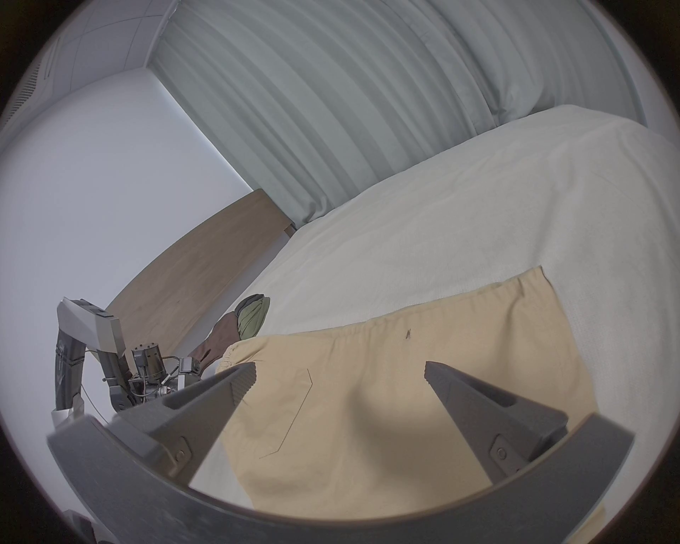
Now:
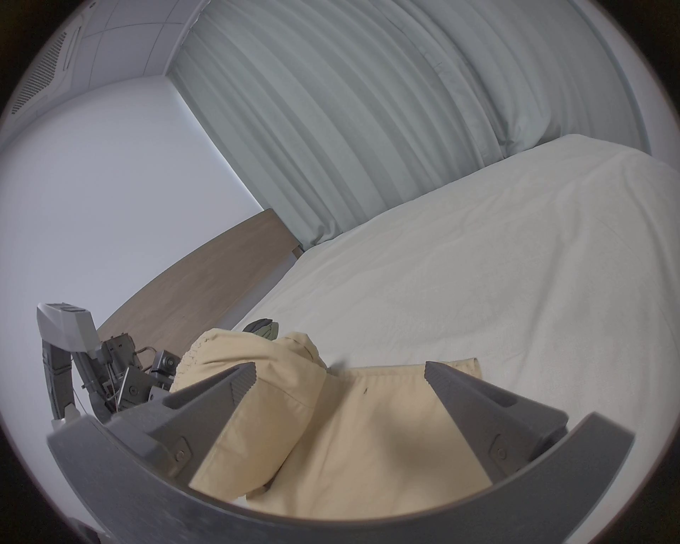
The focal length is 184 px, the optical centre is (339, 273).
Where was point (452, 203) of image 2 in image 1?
[443, 168]
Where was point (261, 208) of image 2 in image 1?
[251, 189]
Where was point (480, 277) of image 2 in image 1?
[471, 227]
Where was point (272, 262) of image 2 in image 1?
[265, 242]
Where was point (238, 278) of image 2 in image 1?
[231, 260]
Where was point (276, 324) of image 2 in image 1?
[268, 299]
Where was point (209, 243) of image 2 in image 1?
[199, 227]
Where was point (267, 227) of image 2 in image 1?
[257, 207]
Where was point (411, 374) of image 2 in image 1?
[399, 324]
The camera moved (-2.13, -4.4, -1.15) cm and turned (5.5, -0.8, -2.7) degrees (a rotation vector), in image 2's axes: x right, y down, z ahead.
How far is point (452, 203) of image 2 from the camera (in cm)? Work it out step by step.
In image 1: (443, 168)
Lens distortion: too large to triangulate
Depth by eye: about 58.2 cm
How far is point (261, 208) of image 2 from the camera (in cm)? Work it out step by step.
In image 1: (251, 189)
Lens distortion: too large to triangulate
Depth by eye: about 139.1 cm
